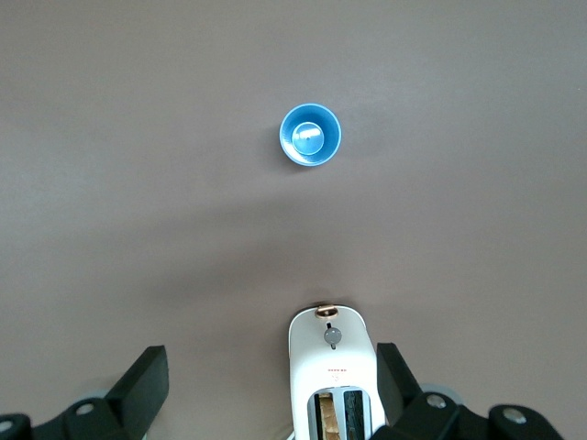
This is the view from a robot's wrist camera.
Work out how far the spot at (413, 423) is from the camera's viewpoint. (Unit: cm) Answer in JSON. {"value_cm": 9.5}
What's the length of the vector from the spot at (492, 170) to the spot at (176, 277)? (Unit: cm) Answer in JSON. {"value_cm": 56.9}
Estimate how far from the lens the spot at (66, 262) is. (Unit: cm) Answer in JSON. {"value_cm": 62.5}
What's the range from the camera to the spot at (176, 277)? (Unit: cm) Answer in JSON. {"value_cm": 62.6}
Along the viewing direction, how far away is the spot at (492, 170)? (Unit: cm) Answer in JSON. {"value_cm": 58.4}
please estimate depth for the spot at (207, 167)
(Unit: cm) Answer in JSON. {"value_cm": 59.1}
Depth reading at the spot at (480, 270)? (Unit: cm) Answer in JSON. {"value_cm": 61.6}
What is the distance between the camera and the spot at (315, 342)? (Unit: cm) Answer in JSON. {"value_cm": 53.1}
